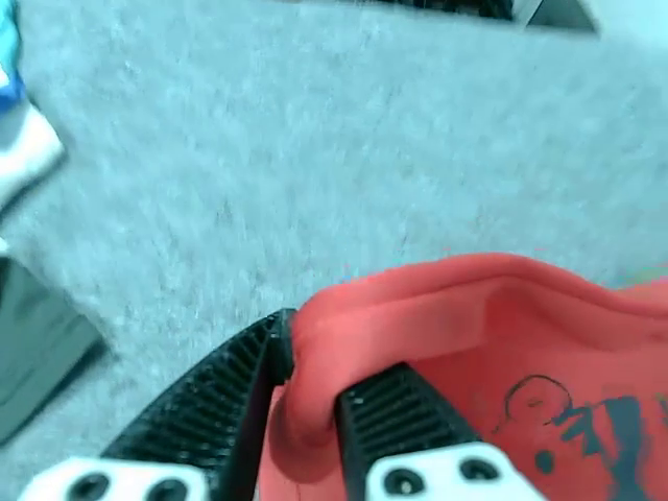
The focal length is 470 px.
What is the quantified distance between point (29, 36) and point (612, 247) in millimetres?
381

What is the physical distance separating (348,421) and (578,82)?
0.335 metres

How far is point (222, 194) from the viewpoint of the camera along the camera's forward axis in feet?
0.859

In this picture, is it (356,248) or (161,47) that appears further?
(161,47)

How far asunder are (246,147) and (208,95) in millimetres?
48

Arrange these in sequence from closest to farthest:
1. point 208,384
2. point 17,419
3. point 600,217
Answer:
point 208,384 → point 17,419 → point 600,217

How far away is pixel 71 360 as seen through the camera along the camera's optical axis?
0.203 metres

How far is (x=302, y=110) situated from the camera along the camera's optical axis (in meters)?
0.298

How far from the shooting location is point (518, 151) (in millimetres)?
296

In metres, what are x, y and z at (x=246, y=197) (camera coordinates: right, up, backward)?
(-0.042, 0.026, -0.262)

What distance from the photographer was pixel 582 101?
0.325 meters

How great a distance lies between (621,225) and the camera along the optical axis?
0.275 metres

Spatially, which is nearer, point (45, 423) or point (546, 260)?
point (45, 423)

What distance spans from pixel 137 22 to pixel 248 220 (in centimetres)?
17.8

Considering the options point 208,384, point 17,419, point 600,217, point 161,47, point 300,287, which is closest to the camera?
point 208,384

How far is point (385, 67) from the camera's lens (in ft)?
1.067

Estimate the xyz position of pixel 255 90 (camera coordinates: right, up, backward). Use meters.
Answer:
(-0.043, 0.099, -0.303)

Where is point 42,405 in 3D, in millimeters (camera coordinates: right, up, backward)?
(-117, -67, -200)

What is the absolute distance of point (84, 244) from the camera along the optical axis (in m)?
0.240

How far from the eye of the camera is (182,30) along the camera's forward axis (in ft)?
1.064

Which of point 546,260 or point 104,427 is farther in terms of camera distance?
point 546,260

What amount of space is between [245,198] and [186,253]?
0.045 metres

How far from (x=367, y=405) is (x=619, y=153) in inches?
11.39
